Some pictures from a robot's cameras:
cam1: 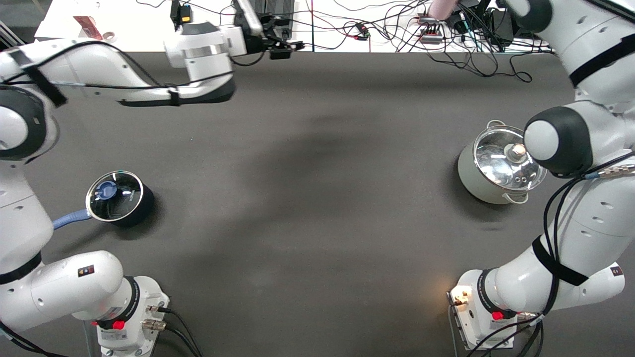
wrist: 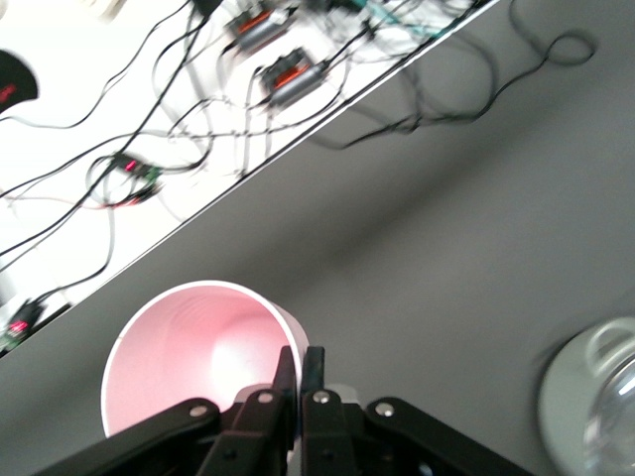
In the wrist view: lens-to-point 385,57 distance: 61 cm
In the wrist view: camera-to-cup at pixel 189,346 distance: 19 cm
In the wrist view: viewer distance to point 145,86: 65 cm
